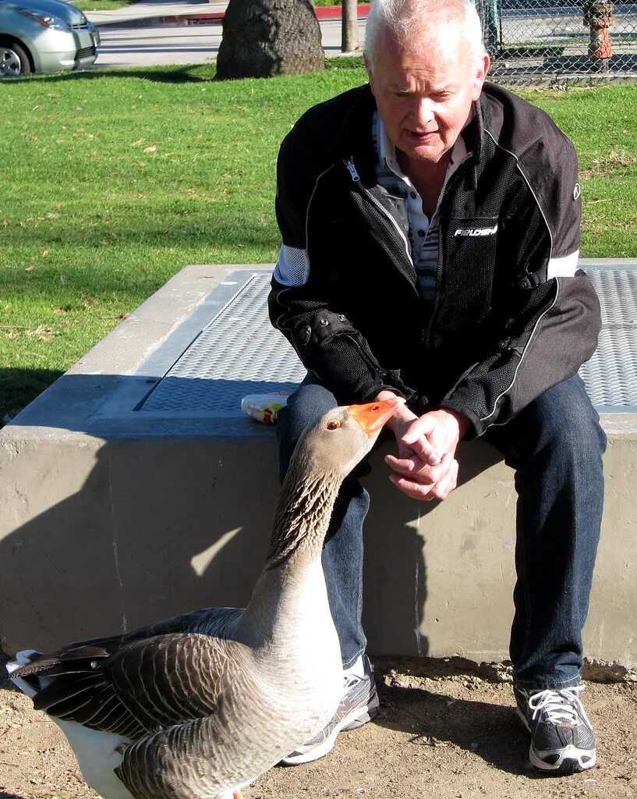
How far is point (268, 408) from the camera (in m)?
3.19
